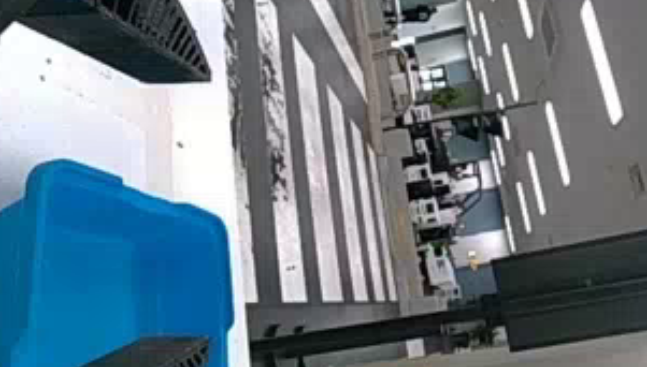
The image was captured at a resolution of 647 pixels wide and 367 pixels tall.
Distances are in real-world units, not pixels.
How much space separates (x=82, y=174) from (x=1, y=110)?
0.328ft

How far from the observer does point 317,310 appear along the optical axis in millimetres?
3272

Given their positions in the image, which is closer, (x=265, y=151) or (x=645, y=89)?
(x=265, y=151)

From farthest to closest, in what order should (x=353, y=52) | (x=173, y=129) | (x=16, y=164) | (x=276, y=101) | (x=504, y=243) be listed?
(x=504, y=243) → (x=353, y=52) → (x=276, y=101) → (x=173, y=129) → (x=16, y=164)

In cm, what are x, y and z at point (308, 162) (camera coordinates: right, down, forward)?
(-10.5, -16.6, 374.1)

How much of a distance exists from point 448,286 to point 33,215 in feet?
30.250

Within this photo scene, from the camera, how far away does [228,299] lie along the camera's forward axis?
51.5 centimetres

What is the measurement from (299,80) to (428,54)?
499.0 centimetres

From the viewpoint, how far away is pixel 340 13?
21.293 feet

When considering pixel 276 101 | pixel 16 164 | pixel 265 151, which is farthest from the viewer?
pixel 276 101

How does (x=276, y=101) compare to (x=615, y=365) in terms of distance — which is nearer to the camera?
(x=615, y=365)

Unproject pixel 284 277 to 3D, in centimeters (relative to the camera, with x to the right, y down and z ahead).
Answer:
(-22.5, 57.6, 285.4)

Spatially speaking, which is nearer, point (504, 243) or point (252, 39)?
point (252, 39)

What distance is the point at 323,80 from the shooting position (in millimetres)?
4772

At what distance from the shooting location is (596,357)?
2003mm

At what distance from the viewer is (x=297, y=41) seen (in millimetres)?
4125

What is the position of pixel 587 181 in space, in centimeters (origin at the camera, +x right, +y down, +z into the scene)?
(318.4, -3.2, 528.0)

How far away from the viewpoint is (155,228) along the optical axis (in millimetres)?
479

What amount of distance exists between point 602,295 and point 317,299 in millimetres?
2159

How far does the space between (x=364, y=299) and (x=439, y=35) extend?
215.62 inches

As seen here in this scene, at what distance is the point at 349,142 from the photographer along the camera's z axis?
5.384 metres

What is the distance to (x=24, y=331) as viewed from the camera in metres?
0.292

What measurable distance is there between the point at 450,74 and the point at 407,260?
11.073 feet
